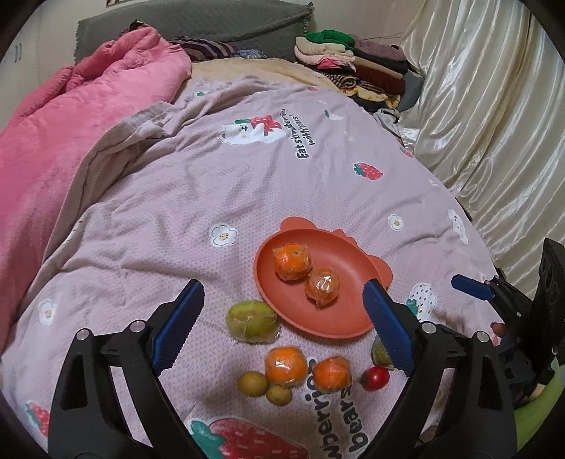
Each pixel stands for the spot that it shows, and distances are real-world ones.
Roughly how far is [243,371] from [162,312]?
0.137 meters

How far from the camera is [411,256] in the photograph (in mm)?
292

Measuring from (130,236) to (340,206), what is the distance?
0.988 feet

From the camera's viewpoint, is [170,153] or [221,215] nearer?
[221,215]

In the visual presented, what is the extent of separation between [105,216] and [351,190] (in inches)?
15.24

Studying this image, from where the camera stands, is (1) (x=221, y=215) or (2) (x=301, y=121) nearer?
(1) (x=221, y=215)

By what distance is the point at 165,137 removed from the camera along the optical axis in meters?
0.357

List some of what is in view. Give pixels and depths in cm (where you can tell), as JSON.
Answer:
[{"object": "shiny curtain", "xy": [494, 124]}, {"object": "orange plate", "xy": [339, 318], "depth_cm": 22.1}, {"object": "cherry tomato", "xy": [375, 378], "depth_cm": 17.3}, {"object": "wrapped green fruit", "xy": [251, 320], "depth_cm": 18.0}, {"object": "pink quilt", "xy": [71, 148]}]

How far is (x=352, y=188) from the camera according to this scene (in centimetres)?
36.9

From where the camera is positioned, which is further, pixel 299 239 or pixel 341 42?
pixel 341 42

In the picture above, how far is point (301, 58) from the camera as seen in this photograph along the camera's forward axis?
4.606ft

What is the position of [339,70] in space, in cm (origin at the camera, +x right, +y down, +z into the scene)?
(42.0, -112.9, 124.6)

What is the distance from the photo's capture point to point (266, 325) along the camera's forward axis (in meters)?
0.182

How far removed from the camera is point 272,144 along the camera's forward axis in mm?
412

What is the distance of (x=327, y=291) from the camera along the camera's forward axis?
0.695 feet

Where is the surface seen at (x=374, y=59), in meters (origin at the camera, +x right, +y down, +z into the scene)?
(0.743, -1.340, 1.248)

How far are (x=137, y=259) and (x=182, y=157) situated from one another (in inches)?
7.98

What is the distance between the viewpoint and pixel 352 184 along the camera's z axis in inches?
14.89
